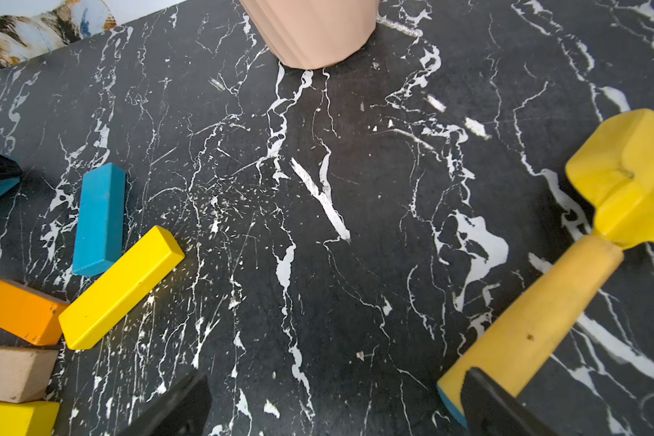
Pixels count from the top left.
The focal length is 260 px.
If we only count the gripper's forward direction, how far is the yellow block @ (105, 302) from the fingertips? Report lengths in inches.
About 3.1 in
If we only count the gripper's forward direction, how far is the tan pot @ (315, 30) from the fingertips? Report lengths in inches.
About 7.0 in
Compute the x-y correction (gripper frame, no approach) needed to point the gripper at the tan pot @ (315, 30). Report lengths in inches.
0.7 in to the left, 5.0 in up
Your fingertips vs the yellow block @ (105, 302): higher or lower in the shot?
Lower
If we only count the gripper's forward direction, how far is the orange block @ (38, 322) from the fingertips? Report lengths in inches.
About 3.0 in
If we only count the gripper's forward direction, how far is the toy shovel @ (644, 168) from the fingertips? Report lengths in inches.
About 2.6 in
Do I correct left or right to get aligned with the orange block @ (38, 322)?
Left
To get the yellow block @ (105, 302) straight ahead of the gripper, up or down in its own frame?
Down
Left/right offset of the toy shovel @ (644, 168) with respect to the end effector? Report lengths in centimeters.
14.9 cm to the right
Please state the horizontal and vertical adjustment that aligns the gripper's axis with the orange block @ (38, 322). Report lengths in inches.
8.6 in to the left, 2.0 in down
